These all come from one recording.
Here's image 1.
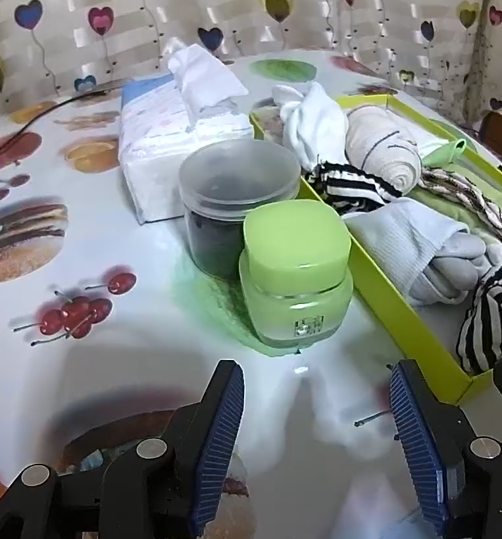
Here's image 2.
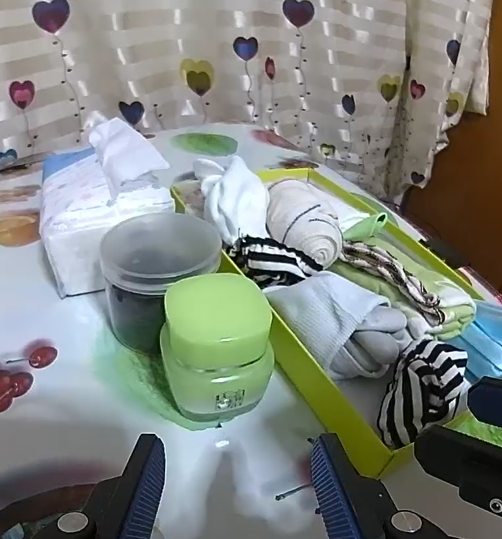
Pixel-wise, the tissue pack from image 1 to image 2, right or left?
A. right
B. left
B
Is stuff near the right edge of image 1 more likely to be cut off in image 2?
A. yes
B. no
B
